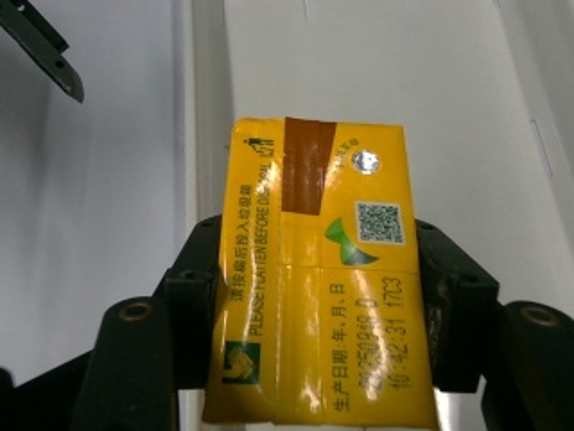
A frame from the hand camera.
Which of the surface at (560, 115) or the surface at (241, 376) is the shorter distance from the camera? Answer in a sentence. In the depth comparison of the surface at (560, 115) and the surface at (241, 376), the closer one is the surface at (241, 376).
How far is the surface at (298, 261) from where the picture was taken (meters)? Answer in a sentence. In this image, the depth of the surface at (298, 261) is roughly 0.079 meters.
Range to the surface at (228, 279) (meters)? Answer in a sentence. Along the camera's viewing axis, the surface at (228, 279) is 0.077 meters out.
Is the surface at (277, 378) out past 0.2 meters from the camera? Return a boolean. False
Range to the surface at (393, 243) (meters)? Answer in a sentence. As far as I can tell, the surface at (393, 243) is 0.081 meters from the camera.
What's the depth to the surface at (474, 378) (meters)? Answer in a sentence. The distance from the camera to the surface at (474, 378) is 0.075 meters.
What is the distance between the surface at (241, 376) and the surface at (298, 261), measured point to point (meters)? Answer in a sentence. The distance separating the surface at (241, 376) and the surface at (298, 261) is roughly 0.024 meters.
